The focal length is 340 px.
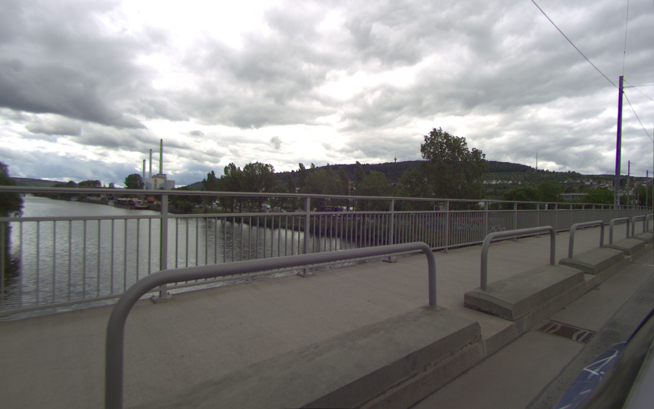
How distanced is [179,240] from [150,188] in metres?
0.72

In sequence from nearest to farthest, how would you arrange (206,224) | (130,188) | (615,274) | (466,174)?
(130,188) < (206,224) < (615,274) < (466,174)

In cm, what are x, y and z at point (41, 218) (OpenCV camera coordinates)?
(-284, 17, 342)

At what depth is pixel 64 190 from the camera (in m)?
3.52

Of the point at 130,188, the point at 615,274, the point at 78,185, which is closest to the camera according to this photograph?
the point at 78,185

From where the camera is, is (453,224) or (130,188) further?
(453,224)

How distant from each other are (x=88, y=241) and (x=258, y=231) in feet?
7.33

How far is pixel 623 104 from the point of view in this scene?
83.8ft

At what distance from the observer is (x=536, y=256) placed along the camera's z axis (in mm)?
7971

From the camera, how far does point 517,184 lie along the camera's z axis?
73067 millimetres

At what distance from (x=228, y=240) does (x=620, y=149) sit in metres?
32.0

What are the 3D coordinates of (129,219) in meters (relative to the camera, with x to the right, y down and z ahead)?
(-2.25, 0.21, 3.94)

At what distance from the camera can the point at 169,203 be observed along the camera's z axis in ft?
14.1

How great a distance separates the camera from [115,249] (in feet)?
12.6

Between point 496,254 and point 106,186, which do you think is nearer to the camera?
point 106,186

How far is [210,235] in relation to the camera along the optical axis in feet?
14.8

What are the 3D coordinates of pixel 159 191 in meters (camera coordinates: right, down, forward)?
(-2.00, -0.11, 4.15)

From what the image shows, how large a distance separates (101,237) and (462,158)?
3316 inches

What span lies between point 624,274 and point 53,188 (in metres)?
9.88

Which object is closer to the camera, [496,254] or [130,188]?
[130,188]

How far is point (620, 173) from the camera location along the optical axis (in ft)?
84.1

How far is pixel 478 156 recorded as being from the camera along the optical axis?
79859 millimetres

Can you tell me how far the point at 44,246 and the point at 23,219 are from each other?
0.33 m
